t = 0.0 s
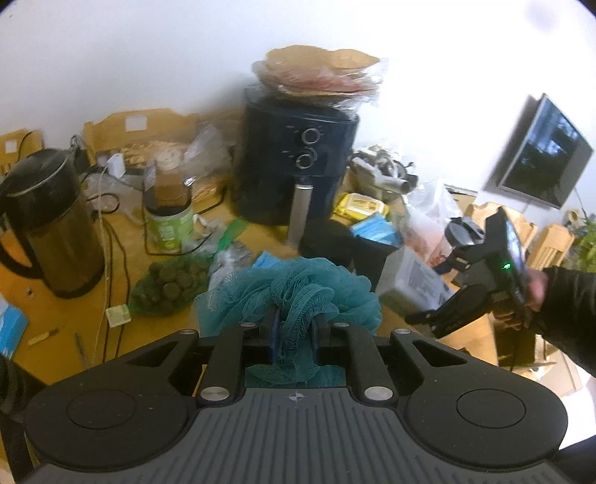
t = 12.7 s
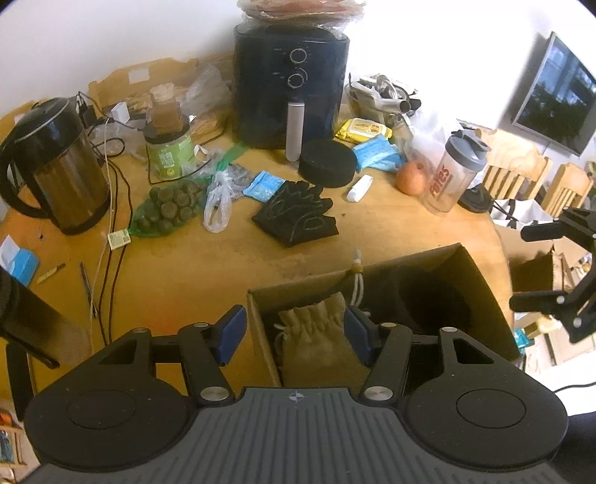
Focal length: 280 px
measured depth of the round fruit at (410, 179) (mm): 552
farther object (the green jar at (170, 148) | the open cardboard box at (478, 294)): green jar
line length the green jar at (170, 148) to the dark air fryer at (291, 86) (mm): 265
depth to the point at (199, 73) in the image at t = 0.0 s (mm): 673
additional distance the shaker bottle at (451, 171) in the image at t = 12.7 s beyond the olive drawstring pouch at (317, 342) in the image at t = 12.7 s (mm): 225
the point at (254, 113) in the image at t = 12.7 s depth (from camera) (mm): 538
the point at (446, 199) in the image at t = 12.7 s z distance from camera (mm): 520
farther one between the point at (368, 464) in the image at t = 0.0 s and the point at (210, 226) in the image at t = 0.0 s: point at (210, 226) in the image at t = 0.0 s
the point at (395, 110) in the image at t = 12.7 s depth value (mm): 571
